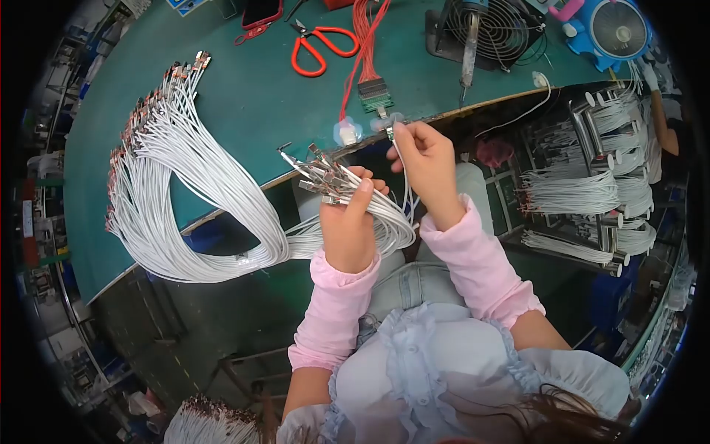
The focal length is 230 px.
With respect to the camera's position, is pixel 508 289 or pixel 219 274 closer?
pixel 508 289

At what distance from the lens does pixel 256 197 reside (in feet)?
0.889

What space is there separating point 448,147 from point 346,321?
24.0cm

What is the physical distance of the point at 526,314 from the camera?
0.673 ft

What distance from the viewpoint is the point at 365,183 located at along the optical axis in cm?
23.8

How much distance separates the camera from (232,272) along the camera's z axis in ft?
1.180

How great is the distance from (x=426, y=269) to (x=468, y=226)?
0.188 meters

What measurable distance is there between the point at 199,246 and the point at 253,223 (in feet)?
3.103

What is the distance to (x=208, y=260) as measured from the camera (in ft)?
1.060

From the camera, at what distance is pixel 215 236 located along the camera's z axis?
102.2cm

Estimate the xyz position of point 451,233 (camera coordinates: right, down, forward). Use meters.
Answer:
(0.105, 0.023, 0.241)

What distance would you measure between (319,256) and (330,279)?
40mm

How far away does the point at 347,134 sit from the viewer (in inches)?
9.88

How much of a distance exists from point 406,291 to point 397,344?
0.136 meters

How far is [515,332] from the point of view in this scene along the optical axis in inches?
7.64

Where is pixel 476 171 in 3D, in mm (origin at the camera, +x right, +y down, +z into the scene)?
(333, -117, 571)

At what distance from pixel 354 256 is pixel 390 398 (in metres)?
0.160

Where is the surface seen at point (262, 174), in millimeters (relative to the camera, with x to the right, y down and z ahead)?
(-122, -49, 269)

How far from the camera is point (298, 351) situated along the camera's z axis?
0.281m
